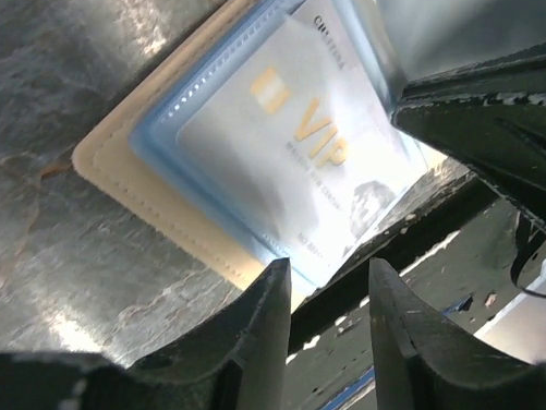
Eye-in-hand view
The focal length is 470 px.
true distance the surface at (x=532, y=120) to the surface at (x=413, y=368) ... 87 mm.
the surface at (x=172, y=125) distance from the surface at (x=118, y=137) ... 13 mm.
the surface at (x=172, y=125) depth from viewpoint ... 115 mm.
shallower of the surface at (x=413, y=368) and the surface at (x=118, y=137) ... The surface at (x=413, y=368).
range to the surface at (x=415, y=324) ... 90 mm.
